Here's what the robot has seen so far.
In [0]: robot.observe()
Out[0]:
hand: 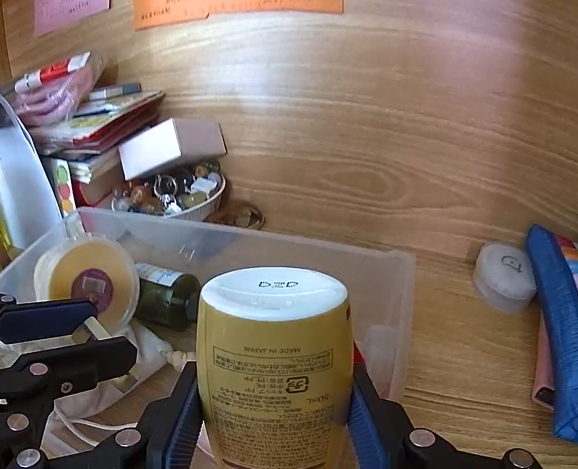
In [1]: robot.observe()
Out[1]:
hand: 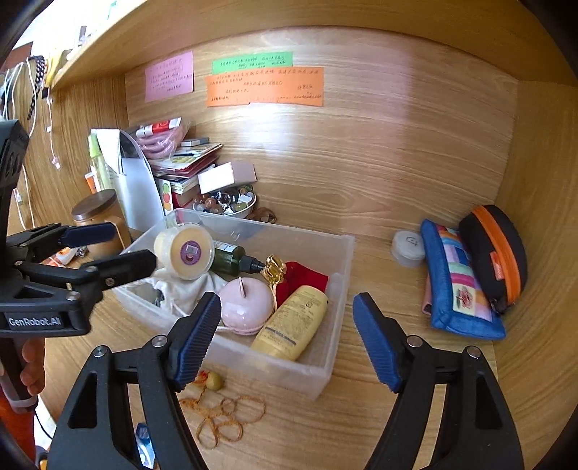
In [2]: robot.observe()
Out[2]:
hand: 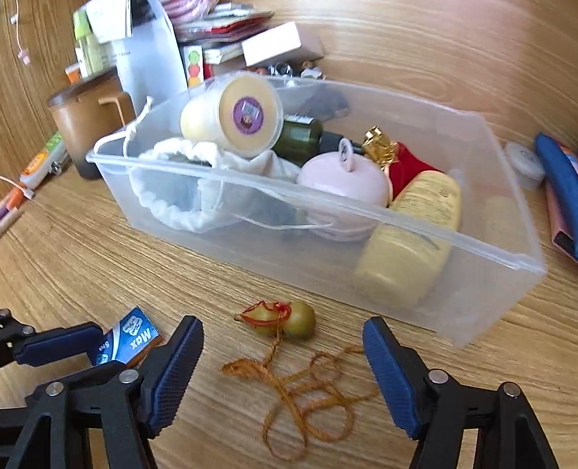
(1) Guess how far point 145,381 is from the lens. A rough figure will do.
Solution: 7 centimeters
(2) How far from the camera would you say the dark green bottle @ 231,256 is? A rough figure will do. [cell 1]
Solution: 27 centimeters
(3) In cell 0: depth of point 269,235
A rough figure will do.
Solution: 21 centimeters
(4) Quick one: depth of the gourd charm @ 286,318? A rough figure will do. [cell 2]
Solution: 13 centimeters
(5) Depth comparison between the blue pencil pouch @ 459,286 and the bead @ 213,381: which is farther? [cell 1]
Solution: The blue pencil pouch
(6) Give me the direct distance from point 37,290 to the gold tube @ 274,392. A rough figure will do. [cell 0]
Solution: 18 centimeters
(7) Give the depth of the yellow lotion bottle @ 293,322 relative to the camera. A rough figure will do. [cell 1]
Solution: 21 centimeters
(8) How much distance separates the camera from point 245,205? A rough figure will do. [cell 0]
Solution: 35 centimeters
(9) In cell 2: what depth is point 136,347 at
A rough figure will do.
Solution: 12 centimeters
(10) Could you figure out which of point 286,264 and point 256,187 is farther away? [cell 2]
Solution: Point 286,264
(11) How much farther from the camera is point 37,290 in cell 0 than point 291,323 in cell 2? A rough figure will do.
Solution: 5 centimeters
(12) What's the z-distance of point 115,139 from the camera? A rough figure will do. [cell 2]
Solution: 16 centimeters
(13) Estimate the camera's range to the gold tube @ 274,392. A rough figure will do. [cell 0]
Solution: 8 centimeters
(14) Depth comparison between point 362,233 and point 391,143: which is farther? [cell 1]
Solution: Point 362,233
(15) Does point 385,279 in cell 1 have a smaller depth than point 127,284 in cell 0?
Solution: No
